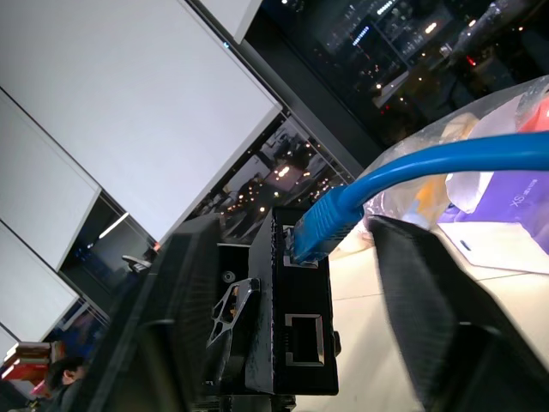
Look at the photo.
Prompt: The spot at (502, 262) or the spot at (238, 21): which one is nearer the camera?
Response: spot at (502, 262)

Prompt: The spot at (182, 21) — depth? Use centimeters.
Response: 105.7

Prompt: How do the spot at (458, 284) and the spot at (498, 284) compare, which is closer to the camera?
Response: spot at (458, 284)

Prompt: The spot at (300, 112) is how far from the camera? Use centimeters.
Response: 109.2

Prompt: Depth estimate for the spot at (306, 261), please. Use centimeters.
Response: 11.5

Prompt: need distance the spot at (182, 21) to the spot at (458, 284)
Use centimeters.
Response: 119.5

